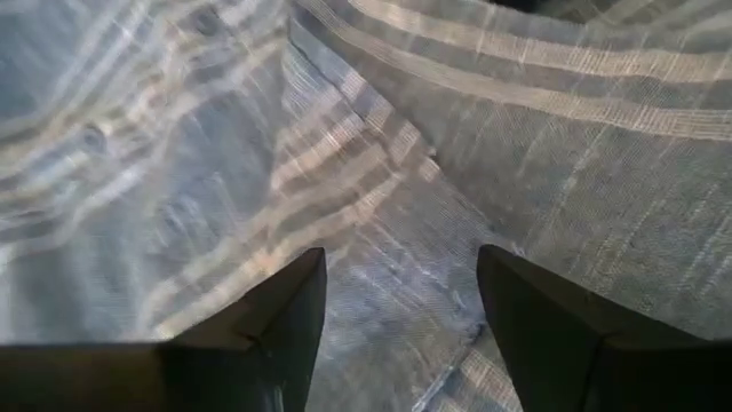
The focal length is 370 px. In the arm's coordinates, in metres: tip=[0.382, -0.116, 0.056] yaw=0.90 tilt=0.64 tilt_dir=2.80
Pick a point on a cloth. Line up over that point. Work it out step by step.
Cloth: at (235, 132)
Where the gripper would land: (412, 275)
Gap right in the picture ≈ -0.087 m
Gap up in the picture ≈ 0.070 m
Picture right, in the arm's axes = (cos(yaw), sin(yaw)) = (cos(0.90), sin(0.90)) = (0.622, 0.783)
Picture up, in the arm's axes = (-sin(yaw), cos(yaw)) = (-0.783, 0.622)
Move = gap right · picture right + gap up · picture up = -0.087 · (0.622, 0.783) + 0.070 · (-0.783, 0.622) = (-0.109, -0.025) m
Target = tip + move = (0.382, -0.116) + (-0.109, -0.025) = (0.273, -0.141) m
Distance to move = √((-0.109)² + (-0.025)²) = 0.112 m
Lined up before the move (within 0.02 m)? 0.112 ≥ 0.02, so no
